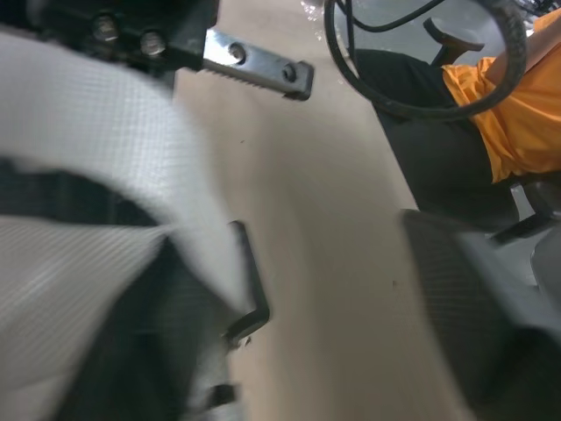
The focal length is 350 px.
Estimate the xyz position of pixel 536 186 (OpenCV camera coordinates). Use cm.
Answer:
(70.9, -7.4, 96.1)

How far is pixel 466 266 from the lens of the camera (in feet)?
0.232

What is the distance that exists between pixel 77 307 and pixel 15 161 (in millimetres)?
34

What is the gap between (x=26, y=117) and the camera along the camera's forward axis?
74 mm

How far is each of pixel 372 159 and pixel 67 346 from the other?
0.215 meters

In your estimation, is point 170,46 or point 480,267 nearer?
point 480,267

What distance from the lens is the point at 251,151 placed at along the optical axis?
205mm

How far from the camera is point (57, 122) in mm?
76

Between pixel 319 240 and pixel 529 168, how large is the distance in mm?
1021

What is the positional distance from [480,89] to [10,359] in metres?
1.118

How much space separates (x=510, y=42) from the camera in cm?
10.9

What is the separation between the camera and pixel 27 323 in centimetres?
8.0

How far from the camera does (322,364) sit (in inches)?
6.29

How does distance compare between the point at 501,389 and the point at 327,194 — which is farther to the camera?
the point at 327,194

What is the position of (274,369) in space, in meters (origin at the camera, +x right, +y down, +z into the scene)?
(-0.004, 0.069, 0.151)

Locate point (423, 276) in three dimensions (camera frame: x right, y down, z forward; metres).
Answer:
(0.035, 0.016, 0.086)

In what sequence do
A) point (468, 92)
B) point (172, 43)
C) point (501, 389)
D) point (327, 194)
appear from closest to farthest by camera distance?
1. point (501, 389)
2. point (172, 43)
3. point (327, 194)
4. point (468, 92)

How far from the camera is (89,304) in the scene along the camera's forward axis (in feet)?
0.244

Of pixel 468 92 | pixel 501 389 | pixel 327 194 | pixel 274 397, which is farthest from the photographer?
pixel 468 92

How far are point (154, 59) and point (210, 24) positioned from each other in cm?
2.2

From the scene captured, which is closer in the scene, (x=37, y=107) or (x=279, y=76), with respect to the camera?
(x=37, y=107)

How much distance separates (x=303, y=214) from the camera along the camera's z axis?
19.7 cm

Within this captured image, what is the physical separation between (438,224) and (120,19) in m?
0.098
